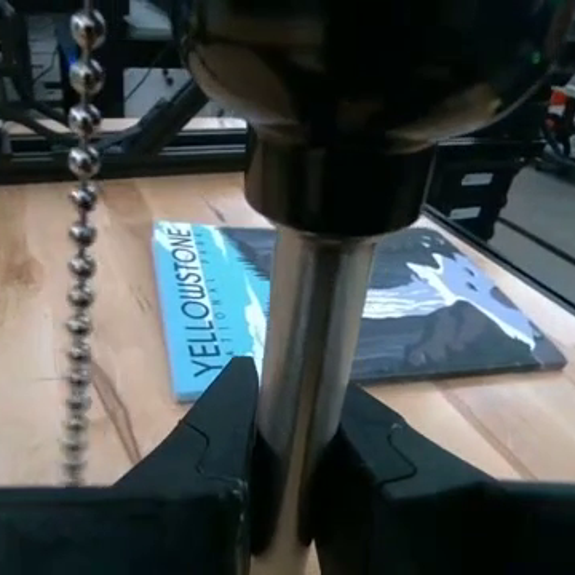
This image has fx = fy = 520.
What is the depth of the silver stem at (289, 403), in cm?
6.8
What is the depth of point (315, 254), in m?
0.062
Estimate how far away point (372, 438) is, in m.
0.069
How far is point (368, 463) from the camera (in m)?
0.063
